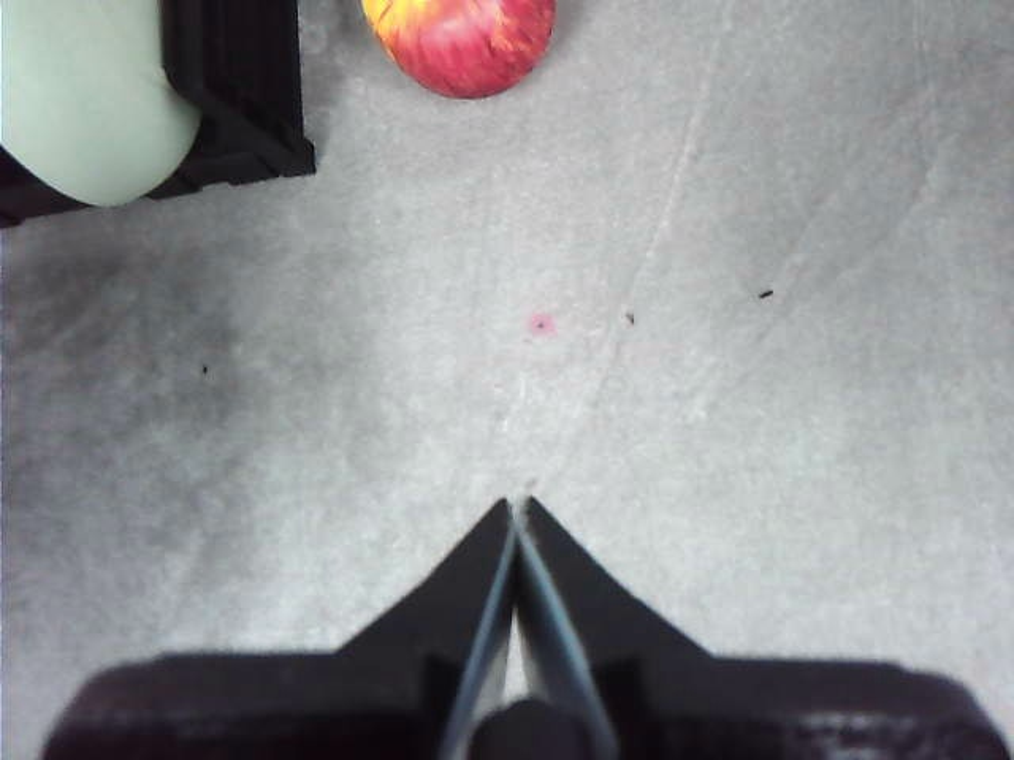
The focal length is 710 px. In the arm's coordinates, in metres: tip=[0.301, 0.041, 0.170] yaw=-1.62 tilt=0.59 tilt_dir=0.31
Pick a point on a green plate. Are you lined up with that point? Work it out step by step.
Green plate: at (89, 111)
Going straight down, the gripper lands at: (606, 509)
Gap right in the image: about -0.144 m
Gap up in the image: about 0.119 m
Image right, in the arm's axes = (cos(yaw), sin(yaw)) = (cos(-1.62), sin(-1.62)) = (-0.049, -0.999)
Image up, in the arm's axes = (-sin(yaw), cos(yaw)) = (0.999, -0.049)
Move = gap right * image right + gap up * image up = -0.144 * (-0.049, -0.999) + 0.119 * (0.999, -0.049) = (0.126, 0.138) m
Target = tip + move = (0.301, 0.041) + (0.126, 0.138) = (0.427, 0.179) m
Distance to move = sqrt(0.126^2 + 0.138^2) = 0.187 m
Lined up (within 0.02 m)? 0.187 >= 0.02, so no
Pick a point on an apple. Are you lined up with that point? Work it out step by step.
Apple: at (461, 37)
Going straight down, the gripper lands at: (606, 509)
Gap right in the image: about -0.043 m
Gap up in the image: about 0.168 m
Image right, in the arm's axes = (cos(yaw), sin(yaw)) = (cos(-1.62), sin(-1.62)) = (-0.049, -0.999)
Image up, in the arm's axes = (-sin(yaw), cos(yaw)) = (0.999, -0.049)
Move = gap right * image right + gap up * image up = -0.043 * (-0.049, -0.999) + 0.168 * (0.999, -0.049) = (0.170, 0.035) m
Target = tip + move = (0.301, 0.041) + (0.170, 0.035) = (0.471, 0.076) m
Distance to move = sqrt(0.170^2 + 0.035^2) = 0.174 m
Lined up (within 0.02 m)? 0.174 >= 0.02, so no
